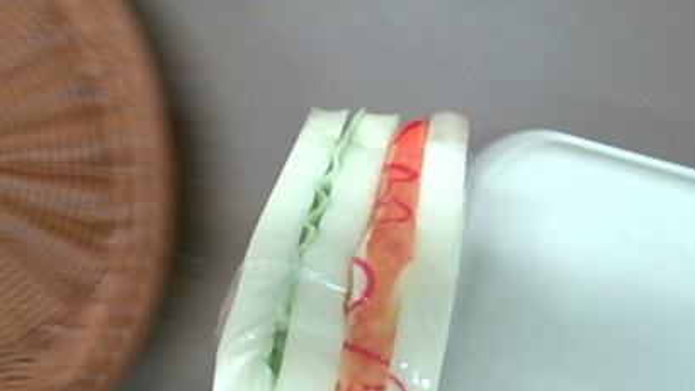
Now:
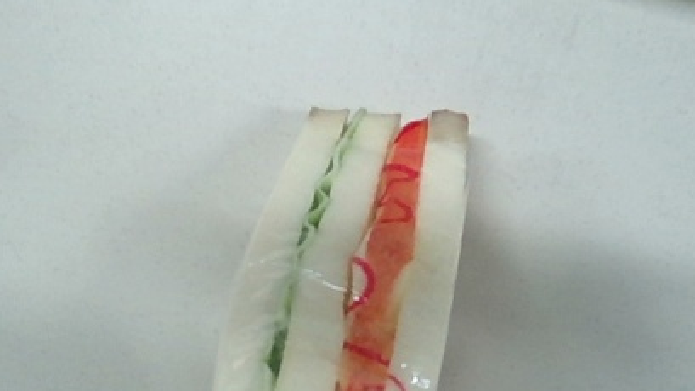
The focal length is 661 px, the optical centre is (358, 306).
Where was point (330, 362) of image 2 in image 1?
moved
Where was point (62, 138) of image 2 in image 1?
[596, 347]
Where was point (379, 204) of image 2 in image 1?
moved
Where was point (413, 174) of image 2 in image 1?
moved
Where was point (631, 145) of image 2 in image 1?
out of view
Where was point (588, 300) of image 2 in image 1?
out of view
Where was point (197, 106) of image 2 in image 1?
out of view
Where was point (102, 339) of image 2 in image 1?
out of view
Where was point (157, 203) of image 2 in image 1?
out of view
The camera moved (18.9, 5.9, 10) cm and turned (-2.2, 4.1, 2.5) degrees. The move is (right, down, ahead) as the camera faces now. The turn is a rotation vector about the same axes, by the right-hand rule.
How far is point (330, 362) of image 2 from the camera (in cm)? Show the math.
Same point in image 1: it moved, so can't triangulate
Depth ≈ 14.6 cm
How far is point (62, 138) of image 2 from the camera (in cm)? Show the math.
Same point in image 1: (596, 347)
Lens distortion: small
Corrected for the turn = (596, 347) rotated by (2.2, -4.1, -2.5) degrees = (545, 312)
Disparity in x = 545 - 62 = 483 px
Pixels from centre = 545 - 358 = 187 px
Depth = (focal length · move right - pixels from centre · move ahead) / disparity = (661 · 18.9 - 187 · 10) / 483 = (12492.9 - 1870) / 483 = 10622.9 / 483 = 22.0 cm
